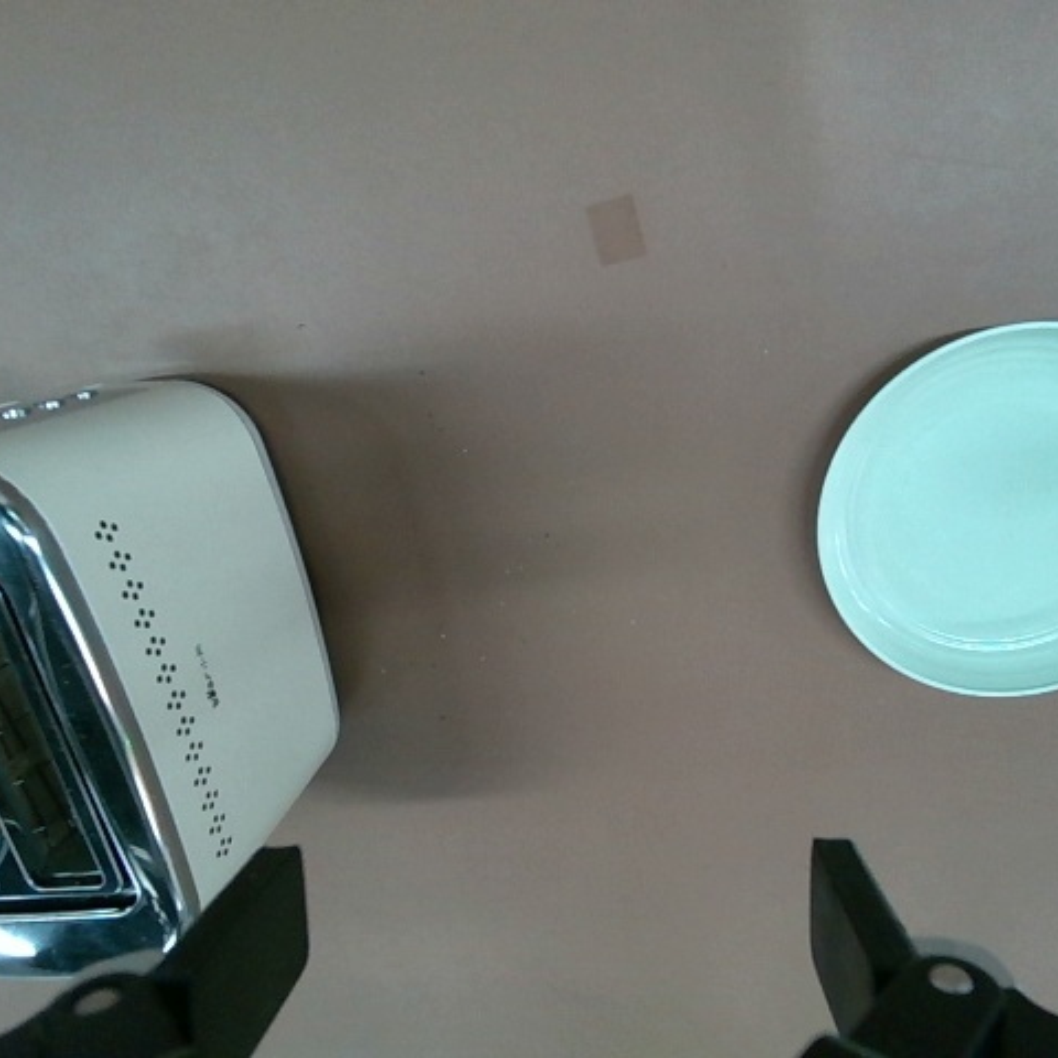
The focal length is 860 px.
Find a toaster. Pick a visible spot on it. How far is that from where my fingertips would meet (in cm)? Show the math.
Where the fingertips would meet: pixel (563, 861), depth ≈ 16.4 cm
Toaster: pixel (117, 662), depth ≈ 33.9 cm
Forward = object depth − fingertip depth = 33.9 − 16.4 = 17.5 cm
Right of the fingertips ≈ -19.0 cm
Down from the fingertips ≈ -1.3 cm
Distance = √(forward² + right² + down²) = √(17.5² + (-19.0)² + (-1.3)²) = 25.9 cm
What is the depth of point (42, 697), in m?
0.333
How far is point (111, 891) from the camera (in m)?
0.366
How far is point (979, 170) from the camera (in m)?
0.393
